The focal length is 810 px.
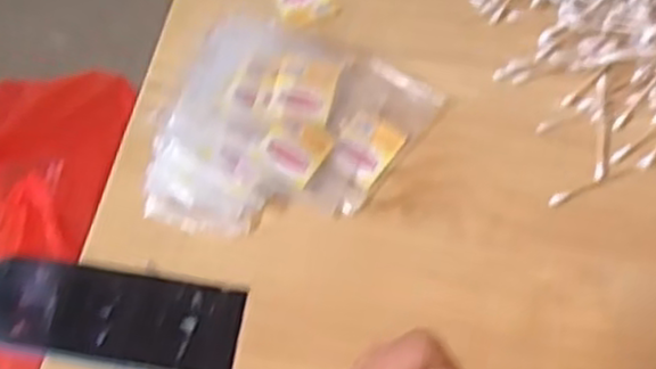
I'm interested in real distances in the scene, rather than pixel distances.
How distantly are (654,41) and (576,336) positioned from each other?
0.206 metres

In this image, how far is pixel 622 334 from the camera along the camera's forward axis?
0.473 m

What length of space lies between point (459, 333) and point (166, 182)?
0.207 metres

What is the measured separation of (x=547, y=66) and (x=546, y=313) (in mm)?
169

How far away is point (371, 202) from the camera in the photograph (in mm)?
518

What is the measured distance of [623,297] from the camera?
479 mm

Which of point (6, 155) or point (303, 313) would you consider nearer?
point (303, 313)

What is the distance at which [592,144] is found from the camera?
513mm

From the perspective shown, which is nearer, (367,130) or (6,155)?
(367,130)

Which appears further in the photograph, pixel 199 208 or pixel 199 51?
pixel 199 51

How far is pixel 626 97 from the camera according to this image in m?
0.520

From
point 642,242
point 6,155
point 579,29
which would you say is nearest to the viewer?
point 642,242

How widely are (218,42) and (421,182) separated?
0.178 metres

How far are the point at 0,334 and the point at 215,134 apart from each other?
0.584ft

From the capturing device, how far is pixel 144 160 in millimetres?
547

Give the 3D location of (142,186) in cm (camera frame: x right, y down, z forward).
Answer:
(-11.9, 0.1, 54.3)

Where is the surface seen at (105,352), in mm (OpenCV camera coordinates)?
(-133, 101, 506)

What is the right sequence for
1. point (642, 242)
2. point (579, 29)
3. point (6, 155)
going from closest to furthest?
point (642, 242)
point (579, 29)
point (6, 155)

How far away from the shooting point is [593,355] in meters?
0.473

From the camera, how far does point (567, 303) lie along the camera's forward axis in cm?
48.4

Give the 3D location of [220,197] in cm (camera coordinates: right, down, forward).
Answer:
(-6.7, 0.8, 51.8)

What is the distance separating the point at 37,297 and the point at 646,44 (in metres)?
0.427

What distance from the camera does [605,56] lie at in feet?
1.741
